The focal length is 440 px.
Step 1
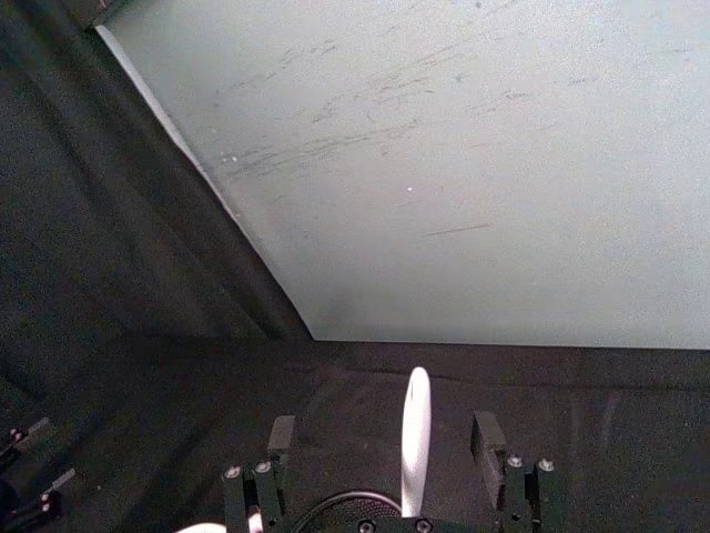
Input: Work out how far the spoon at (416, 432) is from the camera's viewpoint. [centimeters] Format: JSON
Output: {"result_cm": 16.8}
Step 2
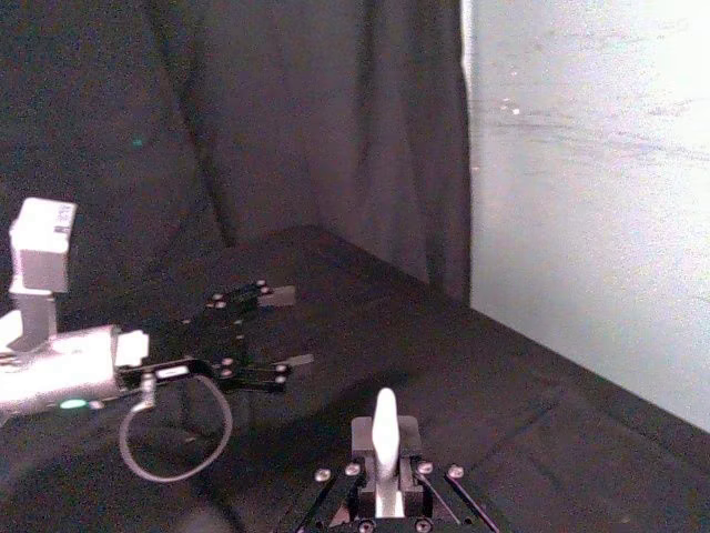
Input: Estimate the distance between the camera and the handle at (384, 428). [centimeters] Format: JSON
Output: {"result_cm": 14.6}
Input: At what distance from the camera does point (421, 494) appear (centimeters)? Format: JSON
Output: {"result_cm": 13.4}
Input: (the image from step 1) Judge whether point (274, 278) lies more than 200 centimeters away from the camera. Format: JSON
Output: {"result": false}
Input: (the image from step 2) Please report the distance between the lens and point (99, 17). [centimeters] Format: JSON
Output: {"result_cm": 59.6}
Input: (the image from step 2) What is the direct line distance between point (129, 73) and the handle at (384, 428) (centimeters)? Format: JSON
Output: {"result_cm": 68.9}
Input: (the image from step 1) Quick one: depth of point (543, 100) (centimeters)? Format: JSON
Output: {"result_cm": 54.4}
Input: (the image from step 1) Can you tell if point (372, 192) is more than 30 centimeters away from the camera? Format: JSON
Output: {"result": true}
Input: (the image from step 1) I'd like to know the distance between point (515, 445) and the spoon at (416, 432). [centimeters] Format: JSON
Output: {"result_cm": 20.5}
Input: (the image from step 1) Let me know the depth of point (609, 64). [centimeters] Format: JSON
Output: {"result_cm": 49.2}
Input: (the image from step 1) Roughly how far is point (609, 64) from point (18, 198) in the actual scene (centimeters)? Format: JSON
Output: {"result_cm": 90.8}
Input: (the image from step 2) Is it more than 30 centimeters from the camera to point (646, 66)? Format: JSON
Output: {"result": true}
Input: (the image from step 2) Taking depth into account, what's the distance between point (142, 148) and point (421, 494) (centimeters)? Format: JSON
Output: {"result_cm": 70.7}
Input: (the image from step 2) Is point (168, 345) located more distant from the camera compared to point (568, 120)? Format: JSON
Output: {"result": false}
